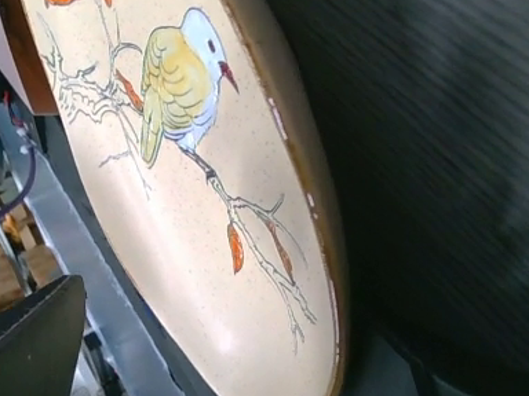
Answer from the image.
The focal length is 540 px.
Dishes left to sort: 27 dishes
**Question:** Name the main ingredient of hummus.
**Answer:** Chickpeas

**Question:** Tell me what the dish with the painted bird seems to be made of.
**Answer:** Glazed ceramic

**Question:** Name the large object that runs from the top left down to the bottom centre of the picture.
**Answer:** It is a cream-coloured ceramic dish with a painted design and a brown rim.

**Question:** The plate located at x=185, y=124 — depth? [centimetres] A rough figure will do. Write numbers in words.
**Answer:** Seventeen centimetres

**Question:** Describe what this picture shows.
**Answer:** A close, tilted view shows a cream dish painted with a yellow and white bird on a branch with orange leaves, next to a dark surface, with a cluttered background at the left.

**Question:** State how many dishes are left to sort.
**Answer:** There are 27 dishes left to sort.

